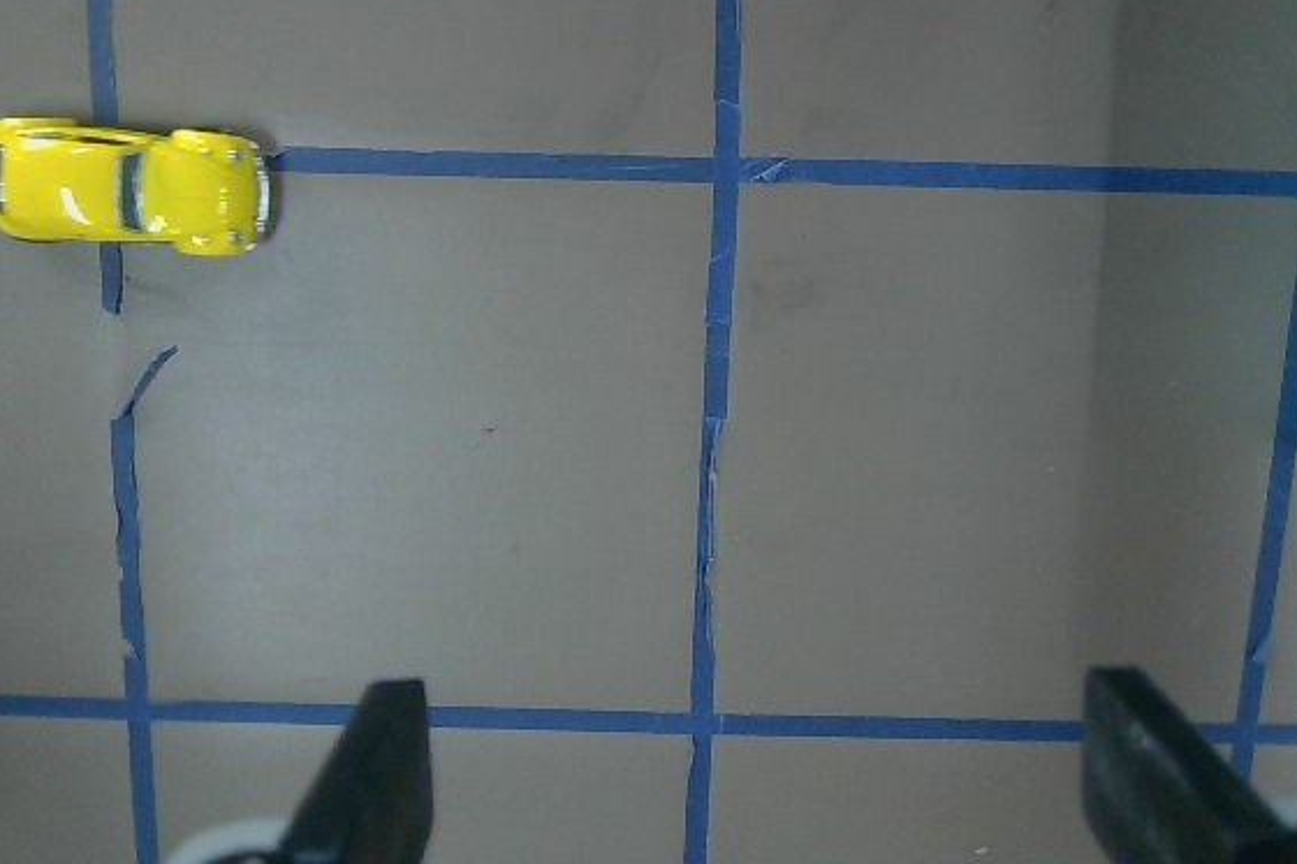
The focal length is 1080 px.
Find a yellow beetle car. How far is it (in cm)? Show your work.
Location: (45, 179)
Endpoints: (110, 240), (120, 129)
Size in pixels = sqrt((120 - 110)**2 + (240 - 129)**2) = 111 px
Real size ~ 4.4 cm
Depth = focal length * real size / size in pixels = 1080 * 4.4 / 111 = 42.8 cm
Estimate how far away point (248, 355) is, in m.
0.44
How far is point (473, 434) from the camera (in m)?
0.45
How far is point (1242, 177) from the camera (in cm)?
42.9
